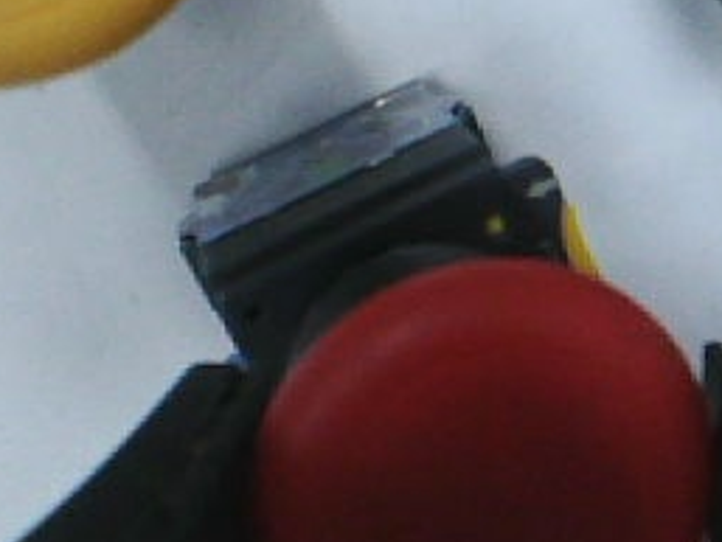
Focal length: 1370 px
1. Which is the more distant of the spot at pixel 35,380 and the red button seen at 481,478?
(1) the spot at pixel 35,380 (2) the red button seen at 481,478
1
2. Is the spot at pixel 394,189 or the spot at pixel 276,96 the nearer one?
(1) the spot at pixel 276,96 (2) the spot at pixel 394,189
2
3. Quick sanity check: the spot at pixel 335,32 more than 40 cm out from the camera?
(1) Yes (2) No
2
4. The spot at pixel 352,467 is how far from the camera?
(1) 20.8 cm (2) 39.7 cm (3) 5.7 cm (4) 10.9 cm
4
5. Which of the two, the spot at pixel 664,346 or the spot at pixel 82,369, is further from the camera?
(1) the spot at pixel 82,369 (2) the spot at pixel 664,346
1
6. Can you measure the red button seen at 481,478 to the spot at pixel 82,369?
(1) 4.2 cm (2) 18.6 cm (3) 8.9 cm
3
